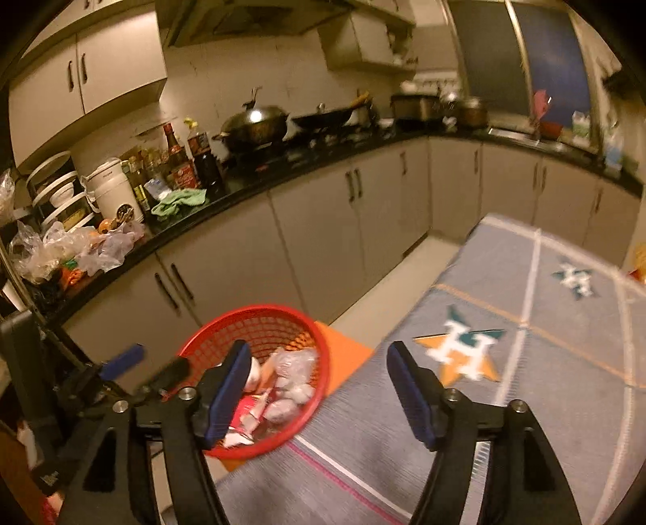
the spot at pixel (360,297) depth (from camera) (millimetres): 1333
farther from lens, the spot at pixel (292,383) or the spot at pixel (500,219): spot at pixel (500,219)
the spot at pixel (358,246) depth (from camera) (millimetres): 1150
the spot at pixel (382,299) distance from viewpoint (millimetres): 1307
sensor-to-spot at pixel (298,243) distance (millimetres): 901
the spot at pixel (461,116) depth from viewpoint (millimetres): 1235
